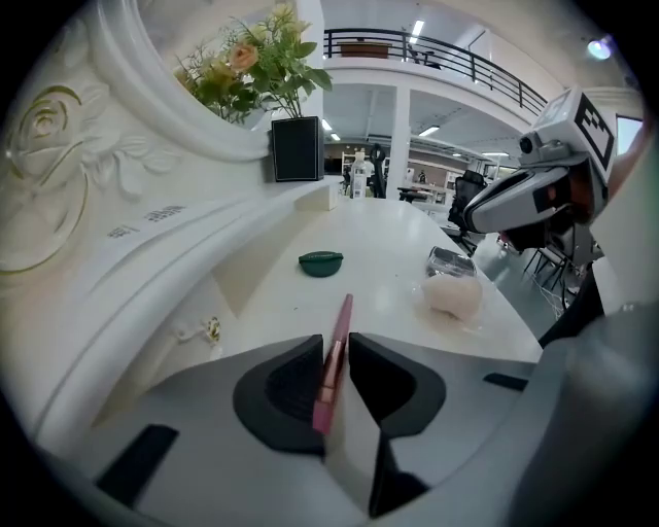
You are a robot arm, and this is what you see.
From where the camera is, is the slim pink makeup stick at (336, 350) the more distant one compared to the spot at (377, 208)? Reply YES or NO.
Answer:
NO
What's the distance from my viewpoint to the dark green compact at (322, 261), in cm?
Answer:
19.0 cm
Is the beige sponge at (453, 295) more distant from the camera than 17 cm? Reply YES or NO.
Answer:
NO
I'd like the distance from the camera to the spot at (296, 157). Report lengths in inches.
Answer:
9.9 in
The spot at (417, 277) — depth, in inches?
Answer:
7.2 in
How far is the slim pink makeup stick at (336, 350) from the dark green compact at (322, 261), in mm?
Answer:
107 mm
